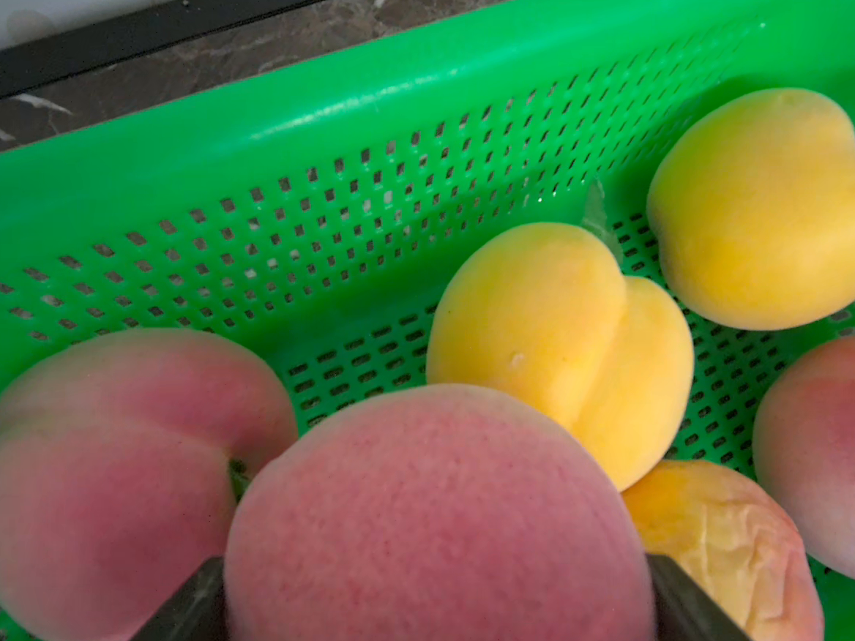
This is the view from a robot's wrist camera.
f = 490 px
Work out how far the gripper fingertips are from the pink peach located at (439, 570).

Roughly 29 millimeters.

